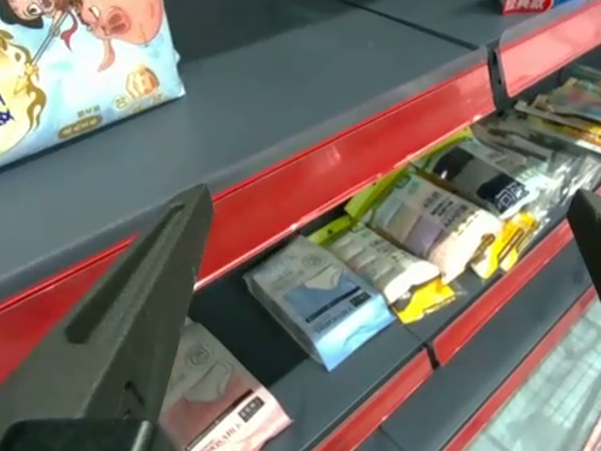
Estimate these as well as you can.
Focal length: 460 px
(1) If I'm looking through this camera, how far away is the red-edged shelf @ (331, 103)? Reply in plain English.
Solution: The picture puts the red-edged shelf @ (331, 103) at a depth of 30.1 cm.
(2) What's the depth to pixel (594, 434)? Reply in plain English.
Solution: Pixel (594, 434) is at a depth of 94.2 cm.
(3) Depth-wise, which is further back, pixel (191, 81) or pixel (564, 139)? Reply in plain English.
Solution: Ranking pixel (191, 81) and pixel (564, 139) by depth, the farther comes out as pixel (564, 139).
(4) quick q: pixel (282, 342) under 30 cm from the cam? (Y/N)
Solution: N.
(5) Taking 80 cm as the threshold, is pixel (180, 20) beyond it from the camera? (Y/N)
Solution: N.
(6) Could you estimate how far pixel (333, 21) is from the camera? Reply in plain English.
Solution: The camera depth at pixel (333, 21) is 42.1 cm.
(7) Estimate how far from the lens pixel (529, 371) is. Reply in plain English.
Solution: The z-distance from the camera to pixel (529, 371) is 102.2 cm.
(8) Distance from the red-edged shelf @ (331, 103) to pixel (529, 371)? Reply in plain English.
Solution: A string stretched from pixel (529, 371) to the red-edged shelf @ (331, 103) would measure 97.5 cm.
